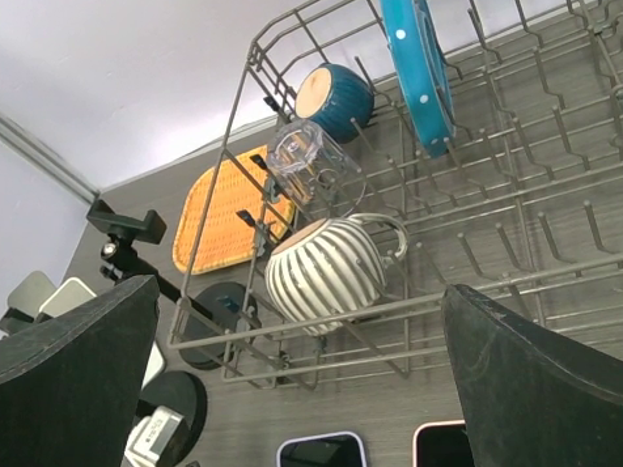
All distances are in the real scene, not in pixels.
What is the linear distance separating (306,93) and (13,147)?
0.635 m

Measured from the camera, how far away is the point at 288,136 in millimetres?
532

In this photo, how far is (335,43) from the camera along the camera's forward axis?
26.93 inches

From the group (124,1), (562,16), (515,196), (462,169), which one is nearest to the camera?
(515,196)

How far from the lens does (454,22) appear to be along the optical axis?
2.116 feet

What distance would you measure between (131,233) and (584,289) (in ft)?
1.350

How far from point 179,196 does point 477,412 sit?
0.762 meters

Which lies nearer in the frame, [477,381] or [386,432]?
[477,381]

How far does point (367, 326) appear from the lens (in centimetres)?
50.7

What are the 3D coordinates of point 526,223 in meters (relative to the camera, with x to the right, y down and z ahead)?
(0.202, -0.010, 0.482)

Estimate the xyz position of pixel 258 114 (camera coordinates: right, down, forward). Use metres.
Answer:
(-0.089, -0.198, 0.853)

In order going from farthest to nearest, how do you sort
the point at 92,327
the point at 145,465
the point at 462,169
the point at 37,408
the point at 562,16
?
the point at 562,16 > the point at 462,169 > the point at 145,465 > the point at 92,327 > the point at 37,408

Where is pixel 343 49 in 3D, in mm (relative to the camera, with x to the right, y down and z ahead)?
(43, -249, 692)

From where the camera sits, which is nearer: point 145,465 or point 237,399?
point 145,465

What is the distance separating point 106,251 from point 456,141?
0.390 m

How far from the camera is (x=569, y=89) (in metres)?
0.538

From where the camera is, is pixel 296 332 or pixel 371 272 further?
pixel 296 332

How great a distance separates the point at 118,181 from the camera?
1028 mm

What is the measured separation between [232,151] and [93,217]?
35.9 cm

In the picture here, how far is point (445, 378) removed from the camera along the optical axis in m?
0.438

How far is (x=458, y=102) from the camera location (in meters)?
0.608

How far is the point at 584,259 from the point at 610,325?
0.201 ft

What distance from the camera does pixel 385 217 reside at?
447 millimetres
